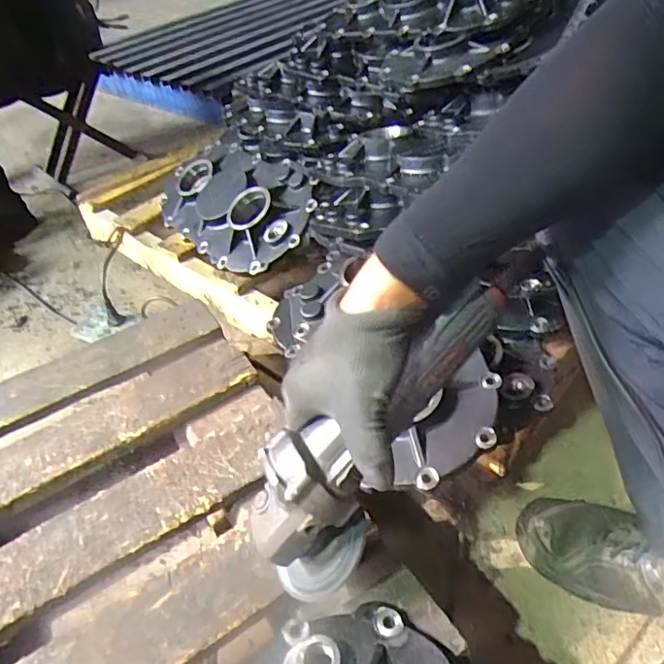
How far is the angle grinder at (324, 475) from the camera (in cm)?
41.5
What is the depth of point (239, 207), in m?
0.976
